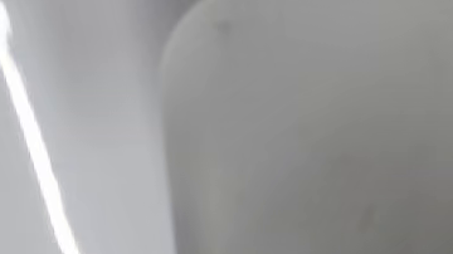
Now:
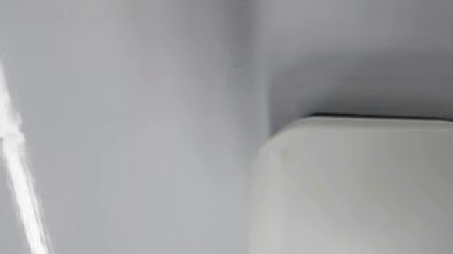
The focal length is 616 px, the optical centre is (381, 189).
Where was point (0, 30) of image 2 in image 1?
out of view
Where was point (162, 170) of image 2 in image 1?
[103, 68]
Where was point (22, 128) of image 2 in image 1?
out of view
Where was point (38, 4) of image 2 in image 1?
out of view
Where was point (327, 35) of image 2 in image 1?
out of view
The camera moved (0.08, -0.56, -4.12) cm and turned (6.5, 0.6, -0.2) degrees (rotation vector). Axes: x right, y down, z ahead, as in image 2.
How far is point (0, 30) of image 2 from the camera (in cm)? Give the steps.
Match in image 1: out of view, so can't triangulate
Depth ≈ 16.4 cm
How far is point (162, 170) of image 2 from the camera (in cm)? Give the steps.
Match in image 1: (103, 68)
Lens distortion: small
Corrected for the turn = (103, 68) rotated by (-6.5, -0.6, 0.2) degrees = (100, 138)
Parallax in x = 100 − 162 = -62 px
Pixels from centre = 100 − 381 = -281 px
Depth = (focal length × move right − pixels from centre × move ahead) / parallax = (616 × 0.08 − (-281) × (-4.12)) / (-62) = (49.28 − 1157.72) / (-62) = -1108.44 / (-62) = 17.9 cm
